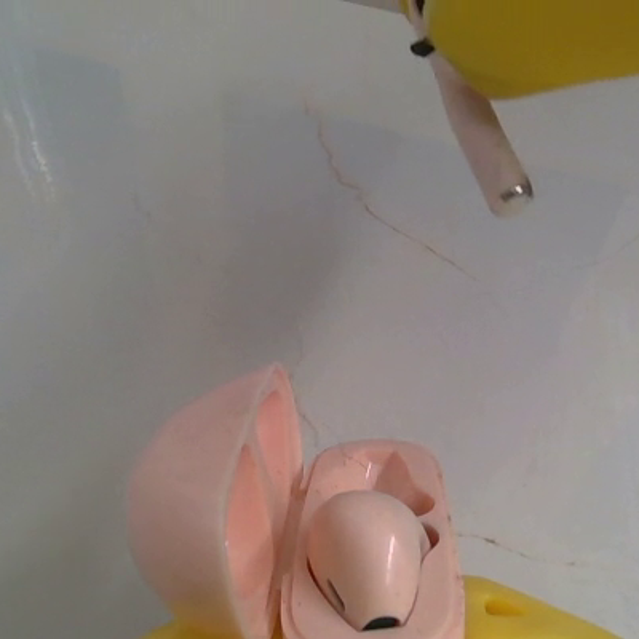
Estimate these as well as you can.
Q: If columns are counted from the image's right edge, is the pale pink earbud at x=366, y=547's column number minus the lid at x=218, y=475's positive or negative?
A: negative
Q: If you packed items into a bag while scanning the picture left to right, would the lid at x=218, y=475 go in after the pale pink earbud at x=366, y=547?
A: no
Q: To push the pale pink charging case at x=221, y=507 off the nearer of the photo's left and right edges, which side of it do I poke, left or right?
A: right
